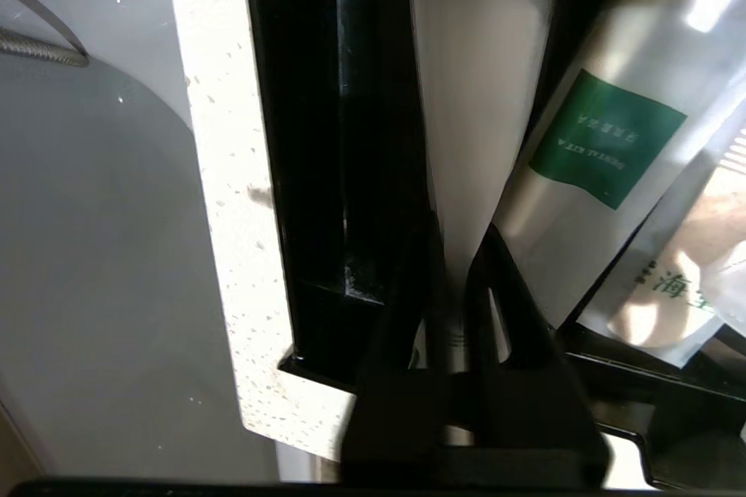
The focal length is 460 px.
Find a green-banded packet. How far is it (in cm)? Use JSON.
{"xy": [606, 140], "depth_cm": 11.5}
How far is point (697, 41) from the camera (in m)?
0.102
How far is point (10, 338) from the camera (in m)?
1.247
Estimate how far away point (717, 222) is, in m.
0.125
